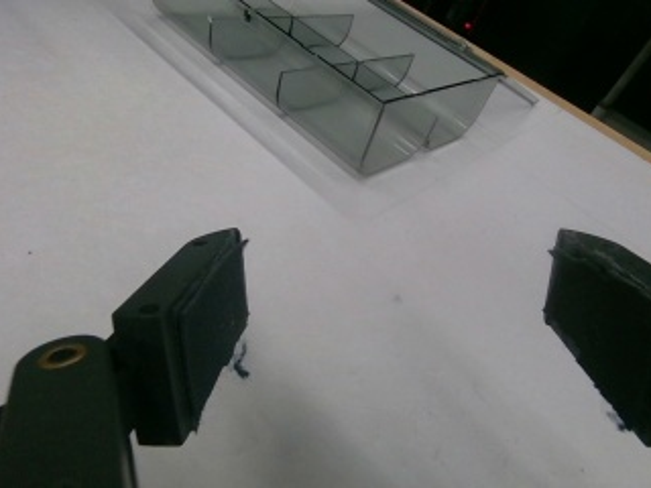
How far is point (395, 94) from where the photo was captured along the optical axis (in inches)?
11.38

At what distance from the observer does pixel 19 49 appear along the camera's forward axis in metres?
0.222

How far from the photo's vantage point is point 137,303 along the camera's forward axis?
69 millimetres

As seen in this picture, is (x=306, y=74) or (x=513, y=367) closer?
(x=513, y=367)

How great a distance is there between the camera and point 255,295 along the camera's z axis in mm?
156

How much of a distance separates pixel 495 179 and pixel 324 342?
16.6cm

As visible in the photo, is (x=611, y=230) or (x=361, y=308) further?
(x=611, y=230)

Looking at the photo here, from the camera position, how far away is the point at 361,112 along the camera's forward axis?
19.5cm

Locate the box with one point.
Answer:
(338, 70)

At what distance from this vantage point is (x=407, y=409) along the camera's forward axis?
0.140m

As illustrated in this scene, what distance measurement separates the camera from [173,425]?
7.0 cm

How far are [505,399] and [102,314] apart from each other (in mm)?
135

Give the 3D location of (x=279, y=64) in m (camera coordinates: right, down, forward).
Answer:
(-0.022, -0.089, 0.220)

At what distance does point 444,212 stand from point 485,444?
0.116 m

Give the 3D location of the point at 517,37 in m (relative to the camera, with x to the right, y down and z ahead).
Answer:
(0.744, -0.800, 1.645)

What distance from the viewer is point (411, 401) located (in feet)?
0.467

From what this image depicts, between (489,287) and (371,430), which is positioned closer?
(371,430)
